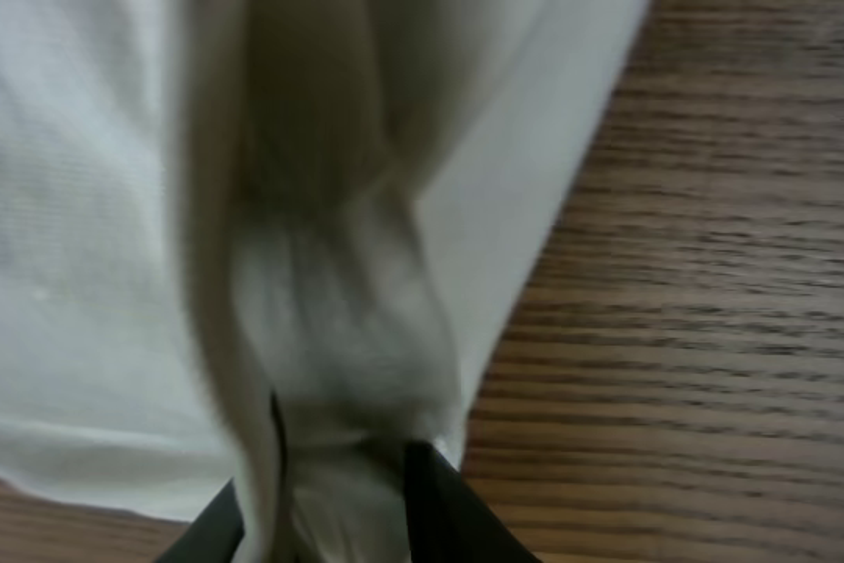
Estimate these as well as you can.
Query: Looking at this frame, should the TCP go left to align with the wrinkled cloth near [53, 125]?
Result: yes
Query: Does the TCP fall short of the wrinkled cloth near [53, 125] after 3 centimetres along its heading?
Result: no
Query: What's the left-right separation from the fingertips to the white garment near [25, 338]?
Result: Approximately 7.0 centimetres to the left.
Query: In the approach direction, what's the distance between the fingertips and the white garment near [25, 338]?
Result: Estimated 1.9 centimetres.
